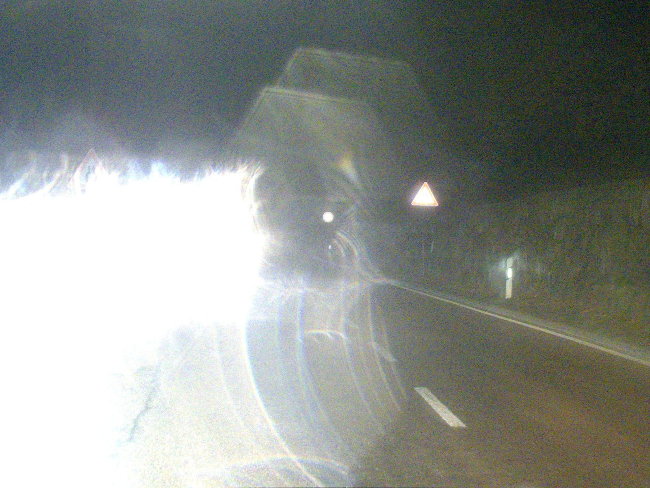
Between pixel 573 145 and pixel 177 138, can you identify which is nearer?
pixel 177 138

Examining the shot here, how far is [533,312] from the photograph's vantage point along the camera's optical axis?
26133 mm

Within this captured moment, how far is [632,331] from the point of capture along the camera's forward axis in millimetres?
20481

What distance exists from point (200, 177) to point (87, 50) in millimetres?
3031

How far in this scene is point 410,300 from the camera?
144 feet

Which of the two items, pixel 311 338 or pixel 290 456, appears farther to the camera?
pixel 311 338

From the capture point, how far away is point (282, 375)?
51.1 feet

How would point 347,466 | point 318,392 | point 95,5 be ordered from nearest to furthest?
point 347,466
point 318,392
point 95,5

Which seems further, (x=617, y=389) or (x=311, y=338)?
(x=311, y=338)

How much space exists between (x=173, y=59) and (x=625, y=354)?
10.6 m

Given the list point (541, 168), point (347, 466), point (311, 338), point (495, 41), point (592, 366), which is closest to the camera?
point (347, 466)

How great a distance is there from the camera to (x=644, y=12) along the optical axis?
37759 mm

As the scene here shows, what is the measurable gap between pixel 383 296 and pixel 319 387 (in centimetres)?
2954

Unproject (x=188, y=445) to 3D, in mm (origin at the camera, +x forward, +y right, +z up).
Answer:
(10158, -995, -1458)

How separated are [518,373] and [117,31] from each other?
12.2 meters

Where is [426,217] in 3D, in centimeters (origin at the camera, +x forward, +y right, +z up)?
(4375, 320, 84)

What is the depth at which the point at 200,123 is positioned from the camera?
25.5m

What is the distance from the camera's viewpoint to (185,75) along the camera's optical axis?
82.9 feet

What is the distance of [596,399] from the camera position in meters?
13.2

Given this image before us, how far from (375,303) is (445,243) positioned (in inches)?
113

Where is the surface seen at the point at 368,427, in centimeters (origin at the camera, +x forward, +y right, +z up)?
(1150, 36, -151)

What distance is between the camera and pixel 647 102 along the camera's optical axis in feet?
113

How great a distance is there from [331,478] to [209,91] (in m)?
17.1
